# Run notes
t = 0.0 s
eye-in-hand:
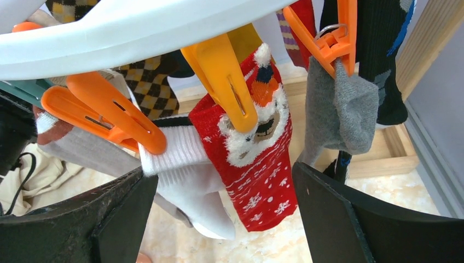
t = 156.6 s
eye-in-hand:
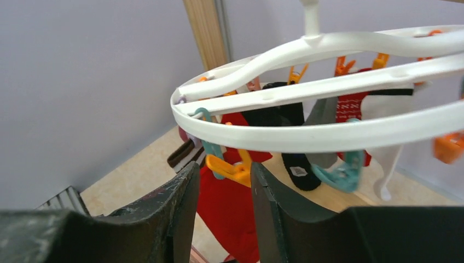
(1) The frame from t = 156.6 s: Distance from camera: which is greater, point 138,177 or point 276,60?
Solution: Point 138,177.
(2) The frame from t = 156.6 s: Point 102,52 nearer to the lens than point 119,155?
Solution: Yes.
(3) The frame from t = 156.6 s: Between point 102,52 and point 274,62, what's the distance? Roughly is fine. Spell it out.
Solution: Fifty-seven centimetres.
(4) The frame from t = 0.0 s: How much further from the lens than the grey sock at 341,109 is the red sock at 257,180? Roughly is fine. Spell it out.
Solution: Seven centimetres.
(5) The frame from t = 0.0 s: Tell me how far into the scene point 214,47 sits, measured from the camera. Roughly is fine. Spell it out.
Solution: Ten centimetres.
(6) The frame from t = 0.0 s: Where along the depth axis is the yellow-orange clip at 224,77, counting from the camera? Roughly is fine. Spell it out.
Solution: Eleven centimetres.
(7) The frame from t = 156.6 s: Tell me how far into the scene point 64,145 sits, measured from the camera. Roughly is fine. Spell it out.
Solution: Sixty-nine centimetres.
